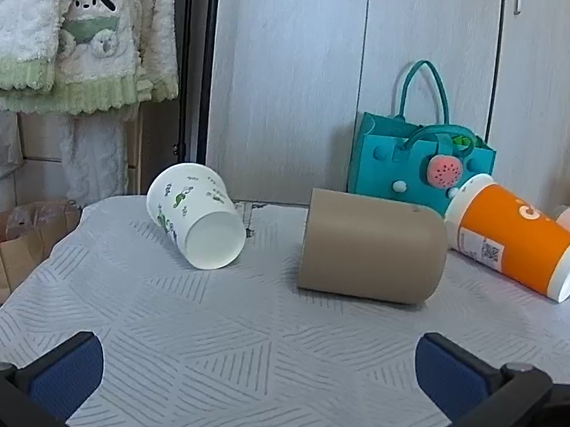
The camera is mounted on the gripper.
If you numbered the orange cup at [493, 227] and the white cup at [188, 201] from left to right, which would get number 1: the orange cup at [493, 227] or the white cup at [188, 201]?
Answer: The white cup.
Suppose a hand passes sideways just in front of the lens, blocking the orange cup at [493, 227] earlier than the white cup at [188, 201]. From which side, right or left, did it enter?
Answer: Right.
